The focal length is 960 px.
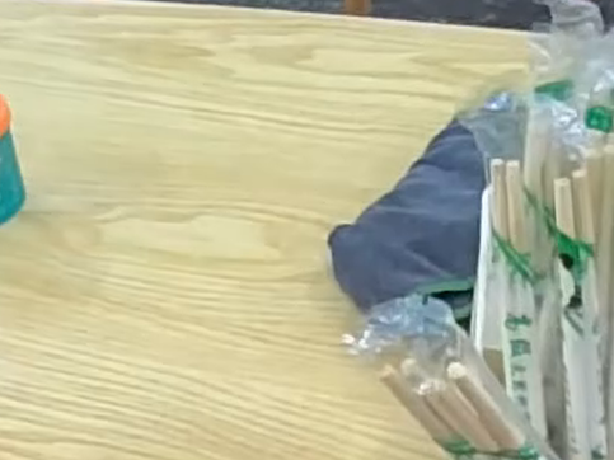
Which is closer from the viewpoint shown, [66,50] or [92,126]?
[92,126]

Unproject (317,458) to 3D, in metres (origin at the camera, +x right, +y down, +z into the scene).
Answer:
(0.004, 0.101, 0.442)

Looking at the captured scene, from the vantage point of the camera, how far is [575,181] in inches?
10.44

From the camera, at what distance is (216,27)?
685 mm

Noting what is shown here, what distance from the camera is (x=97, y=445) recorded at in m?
0.450

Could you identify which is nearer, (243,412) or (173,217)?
(243,412)

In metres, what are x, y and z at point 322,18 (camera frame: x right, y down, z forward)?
(0.011, -0.151, 0.677)

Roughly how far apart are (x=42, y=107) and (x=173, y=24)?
0.121m

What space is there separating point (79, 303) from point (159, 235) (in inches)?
2.38

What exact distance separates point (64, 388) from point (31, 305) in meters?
0.060

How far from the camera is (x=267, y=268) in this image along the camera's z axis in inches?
20.66

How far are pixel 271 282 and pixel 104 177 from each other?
0.133 metres

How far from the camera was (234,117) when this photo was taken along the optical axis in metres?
0.611

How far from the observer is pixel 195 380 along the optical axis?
1.558 ft

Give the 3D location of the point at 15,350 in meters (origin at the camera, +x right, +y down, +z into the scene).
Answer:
(-0.149, 0.062, 0.491)

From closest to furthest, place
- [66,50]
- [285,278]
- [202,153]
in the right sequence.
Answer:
1. [285,278]
2. [202,153]
3. [66,50]

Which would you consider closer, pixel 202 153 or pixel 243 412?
pixel 243 412

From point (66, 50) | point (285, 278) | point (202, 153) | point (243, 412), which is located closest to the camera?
point (243, 412)

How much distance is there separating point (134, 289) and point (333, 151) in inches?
5.85

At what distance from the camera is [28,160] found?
588mm

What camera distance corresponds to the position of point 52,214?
0.556 meters

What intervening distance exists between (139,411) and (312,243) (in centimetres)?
13.5

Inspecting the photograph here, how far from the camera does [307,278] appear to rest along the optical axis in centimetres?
51.8
